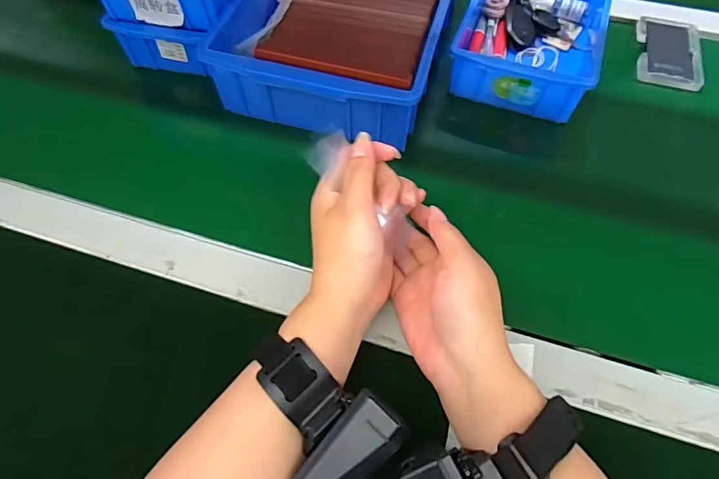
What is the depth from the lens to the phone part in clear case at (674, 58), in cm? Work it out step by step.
Edge pixels: (670, 21), (670, 88)
Actual span parallel to the image plane ≈ 7.4 cm
Span in the image = 88 - 21 = 67 px
Focal length ≈ 480 px
Distance = focal length · actual span / span in the image = 480 · 7.4 / 67 = 53.0 cm
